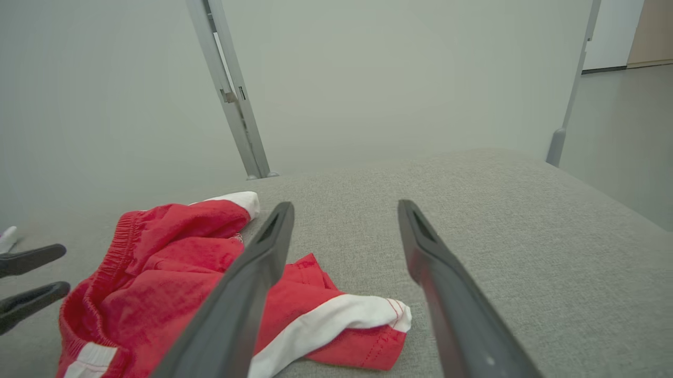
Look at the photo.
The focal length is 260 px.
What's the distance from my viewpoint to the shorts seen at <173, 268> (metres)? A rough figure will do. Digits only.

0.23

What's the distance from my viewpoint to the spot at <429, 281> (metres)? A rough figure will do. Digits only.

0.08

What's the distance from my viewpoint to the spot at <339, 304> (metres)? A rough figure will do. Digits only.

0.18

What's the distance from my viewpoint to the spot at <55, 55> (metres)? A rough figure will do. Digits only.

0.62

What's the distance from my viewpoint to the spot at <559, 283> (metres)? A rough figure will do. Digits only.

0.21

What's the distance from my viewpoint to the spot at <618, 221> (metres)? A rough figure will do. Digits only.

0.27

